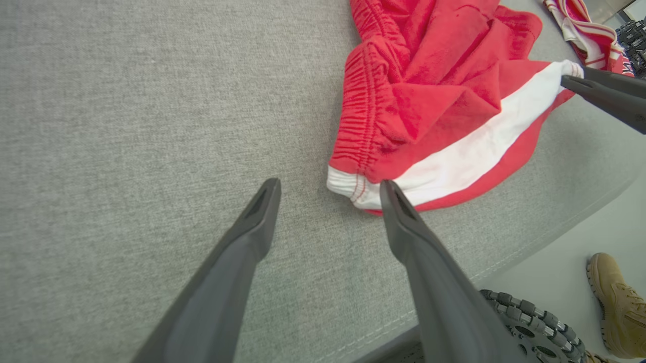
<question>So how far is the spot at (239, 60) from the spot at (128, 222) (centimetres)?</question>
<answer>10.3 centimetres</answer>
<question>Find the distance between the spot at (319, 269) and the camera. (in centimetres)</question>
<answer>13.1 centimetres</answer>
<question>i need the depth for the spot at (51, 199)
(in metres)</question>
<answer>0.096 metres</answer>
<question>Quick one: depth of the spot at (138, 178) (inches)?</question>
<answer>4.3 inches</answer>
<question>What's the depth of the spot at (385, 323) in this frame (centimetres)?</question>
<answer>14.0 centimetres</answer>
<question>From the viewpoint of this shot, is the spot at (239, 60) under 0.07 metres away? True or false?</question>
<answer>False</answer>
